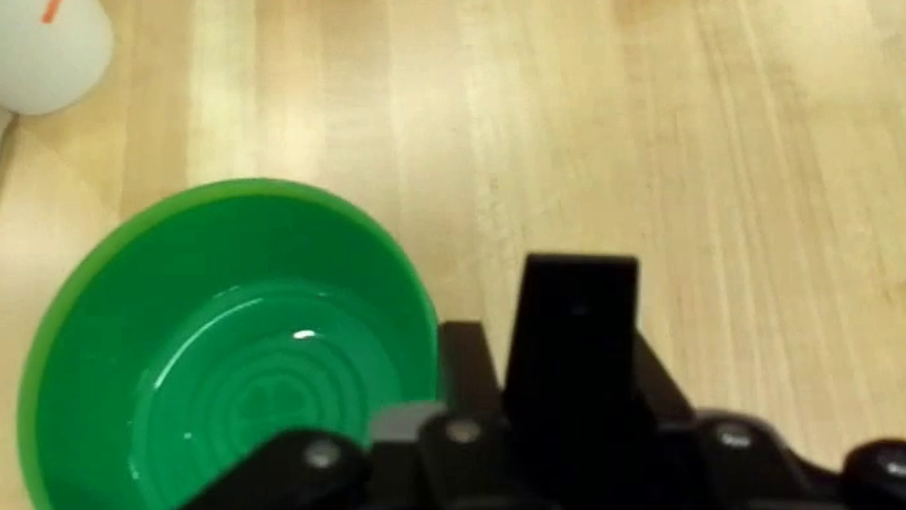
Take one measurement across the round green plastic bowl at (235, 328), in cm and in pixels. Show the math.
True size ≈ 12.1 cm
Opposite edges: (20, 436), (404, 255)
Apparent size = √((404 − 20)² + (436 − 255)²) = 425 px
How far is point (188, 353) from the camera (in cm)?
31.2
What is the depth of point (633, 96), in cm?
32.7
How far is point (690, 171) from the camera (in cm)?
31.1
